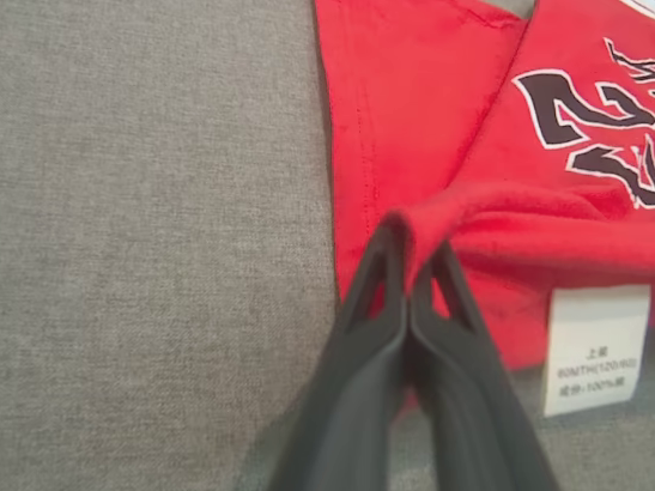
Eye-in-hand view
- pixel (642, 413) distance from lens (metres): 0.21
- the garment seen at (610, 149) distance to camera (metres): 0.26
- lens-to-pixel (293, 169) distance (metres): 0.22
